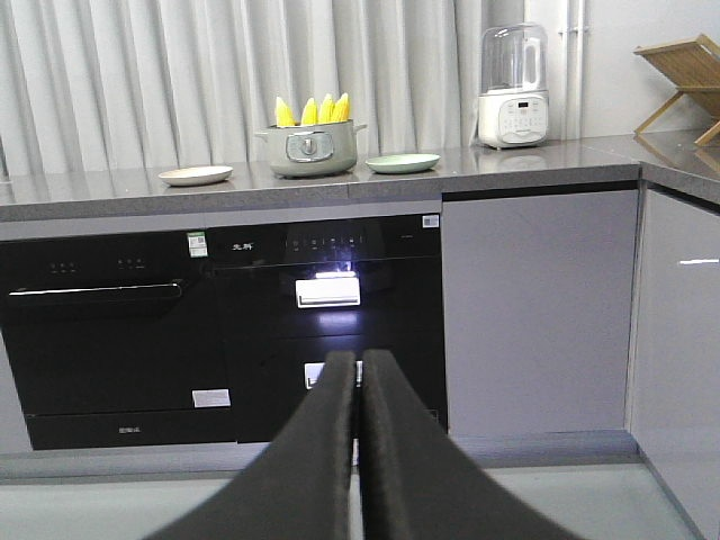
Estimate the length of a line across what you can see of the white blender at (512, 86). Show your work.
True size: about 22.0 cm
Endpoints: (480, 86), (546, 86)
Size in the image = 546 - 480 = 66 px
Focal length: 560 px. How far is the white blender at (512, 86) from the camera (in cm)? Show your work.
Depth = focal length * true size / size in the image = 560 * 22.0 / 66 = 186.7 cm
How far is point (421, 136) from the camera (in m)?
1.937
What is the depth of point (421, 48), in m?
1.858
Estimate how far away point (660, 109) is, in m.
1.810
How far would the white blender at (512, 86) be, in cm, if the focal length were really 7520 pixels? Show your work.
Depth = focal length * true size / size in the image = 7520 * 22.0 / 66 = 2506.7 cm
